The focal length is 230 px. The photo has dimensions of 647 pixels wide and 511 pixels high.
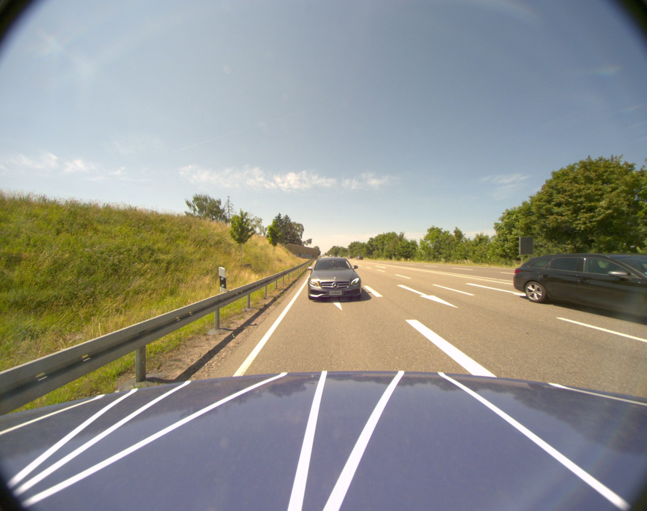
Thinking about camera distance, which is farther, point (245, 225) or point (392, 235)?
point (392, 235)

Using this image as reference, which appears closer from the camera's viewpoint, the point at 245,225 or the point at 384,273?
the point at 384,273

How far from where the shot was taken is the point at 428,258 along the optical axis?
42.7 metres

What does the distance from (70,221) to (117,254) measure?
11.8ft

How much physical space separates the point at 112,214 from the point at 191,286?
25.6ft

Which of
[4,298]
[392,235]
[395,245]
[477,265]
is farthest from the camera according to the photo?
[392,235]

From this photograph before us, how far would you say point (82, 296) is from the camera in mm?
9723

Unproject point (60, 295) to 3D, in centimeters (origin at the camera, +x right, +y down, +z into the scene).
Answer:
(-1076, 154, 926)

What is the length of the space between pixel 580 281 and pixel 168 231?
21.3 meters

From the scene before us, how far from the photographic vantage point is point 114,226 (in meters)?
14.8

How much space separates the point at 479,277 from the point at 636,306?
11.3 meters

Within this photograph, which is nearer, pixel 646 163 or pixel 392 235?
pixel 646 163

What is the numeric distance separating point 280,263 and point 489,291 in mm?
22836

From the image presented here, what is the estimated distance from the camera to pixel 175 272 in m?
14.7

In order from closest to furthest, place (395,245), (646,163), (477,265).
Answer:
1. (646,163)
2. (477,265)
3. (395,245)

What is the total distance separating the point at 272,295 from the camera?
32.6ft

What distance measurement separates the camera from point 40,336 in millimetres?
7829

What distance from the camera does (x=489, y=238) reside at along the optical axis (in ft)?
112

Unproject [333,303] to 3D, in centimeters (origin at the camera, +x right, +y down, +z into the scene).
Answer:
(32, 159, 791)

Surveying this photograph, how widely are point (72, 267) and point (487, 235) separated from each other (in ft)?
143

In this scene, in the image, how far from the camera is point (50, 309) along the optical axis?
8864 mm

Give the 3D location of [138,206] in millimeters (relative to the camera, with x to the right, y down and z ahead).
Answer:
(-14599, -4022, 17795)

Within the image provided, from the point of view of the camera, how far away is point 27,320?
814 centimetres
